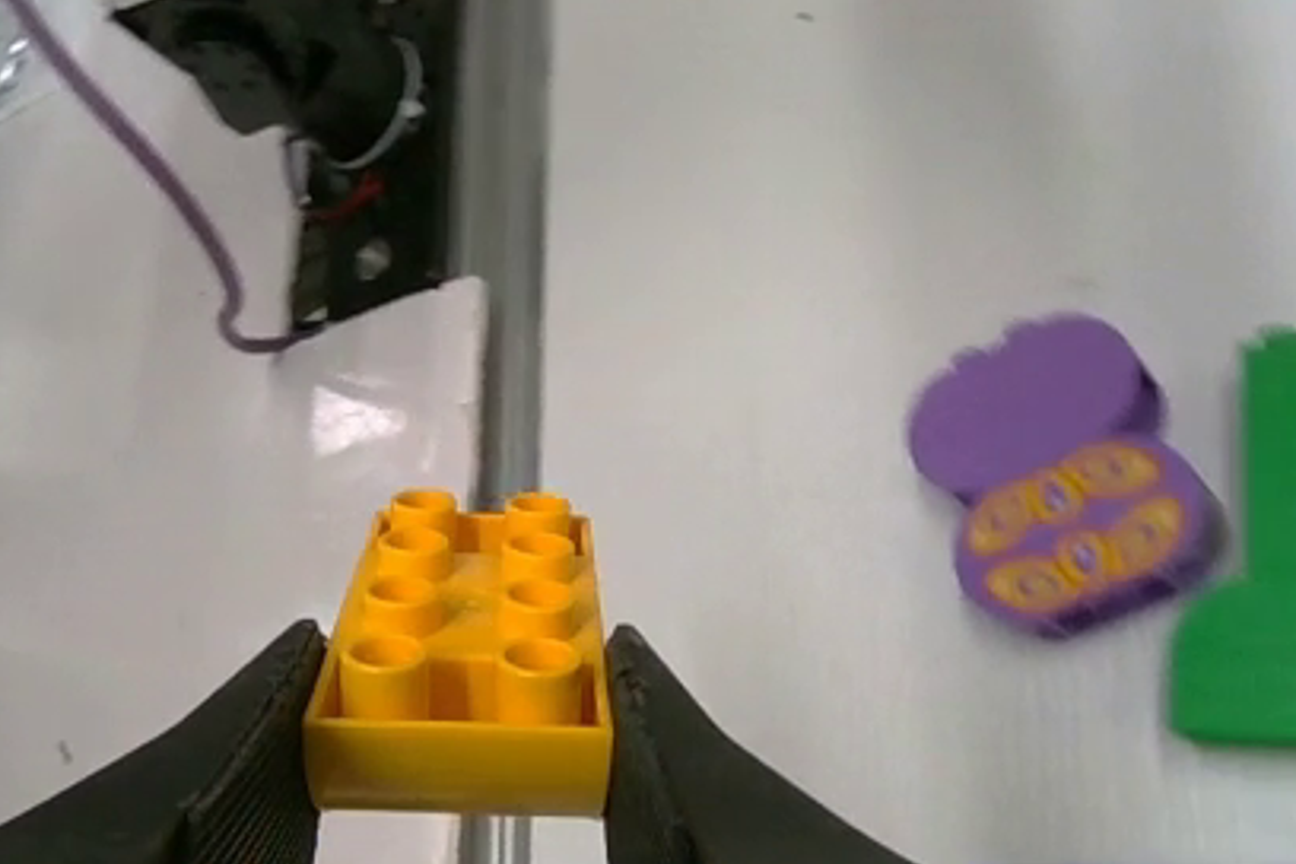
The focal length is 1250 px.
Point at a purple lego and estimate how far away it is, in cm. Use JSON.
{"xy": [1094, 522], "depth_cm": 31.5}
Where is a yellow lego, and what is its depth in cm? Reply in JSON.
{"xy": [465, 690], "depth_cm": 13.2}
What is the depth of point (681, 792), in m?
0.10
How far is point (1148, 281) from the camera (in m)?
0.35
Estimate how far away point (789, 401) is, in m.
0.42
